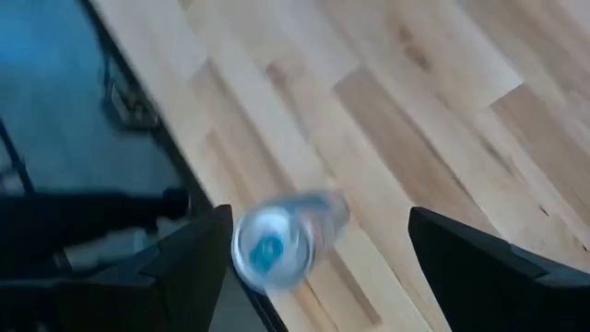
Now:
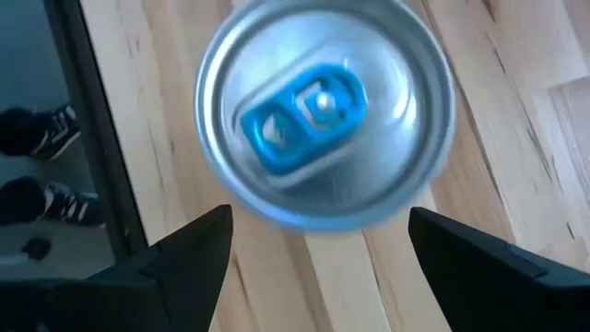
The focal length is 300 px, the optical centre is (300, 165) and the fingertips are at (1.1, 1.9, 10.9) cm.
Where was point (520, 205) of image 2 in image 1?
[492, 202]
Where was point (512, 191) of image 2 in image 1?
[481, 194]
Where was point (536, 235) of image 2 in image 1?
[514, 221]
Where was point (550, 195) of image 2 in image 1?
[517, 188]
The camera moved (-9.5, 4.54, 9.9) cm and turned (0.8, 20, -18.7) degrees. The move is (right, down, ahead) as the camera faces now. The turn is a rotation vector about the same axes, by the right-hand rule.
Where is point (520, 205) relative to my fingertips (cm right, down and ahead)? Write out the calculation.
Match in image 1: (492, 202)
Lens distortion: small
With the camera's turn undone = (492, 202) rotated by (-0.8, -20, 18.7) degrees = (350, 238)
Parallax in x = 350 - 520 = -170 px
Pixels from centre = 350 - 300 = 50 px
Depth = (focal length * move right - pixels from centre * move ahead) / parallax = (300 * (-9.5) - 50 * 9.9) / (-170) = (-2850 - 495) / (-170) = -3345 / (-170) = 19.7 cm
Right of the camera = (x - centre x) * depth / focal length = (520 - 300) * 19.7 / 300 = 14.4 cm
Down from the camera = (y - centre y) * depth / focal length = (205 - 165) * 19.7 / 300 = 2.6 cm
From the fingertips = (right, down, depth) - fingertips = (14.4, 2.6, 19.7) - (1.1, 1.9, 10.9) = (13.3, 0.7, 8.8) cm
If I closed now, would that point be between the fingertips? no
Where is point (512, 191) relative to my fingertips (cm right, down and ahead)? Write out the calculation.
Match in image 1: (481, 194)
Lens distortion: small
With the camera's turn undone = (481, 194) rotated by (-0.8, -20, 18.7) degrees = (344, 228)
Parallax in x = 344 - 512 = -168 px
Pixels from centre = 344 - 300 = 44 px
Depth = (focal length * move right - pixels from centre * move ahead) / parallax = (300 * (-9.5) - 44 * 9.9) / (-168) = (-2850 - 435.6) / (-168) = -3285.6 / (-168) = 19.6 cm
Right of the camera = (x - centre x) * depth / focal length = (512 - 300) * 19.6 / 300 = 13.9 cm
Down from the camera = (y - centre y) * depth / focal length = (191 - 165) * 19.6 / 300 = 1.7 cm
From the fingertips = (right, down, depth) - fingertips = (13.9, 1.7, 19.6) - (1.1, 1.9, 10.9) = (12.8, -0.2, 8.7) cm
If I closed now, would that point be between the fingertips? no
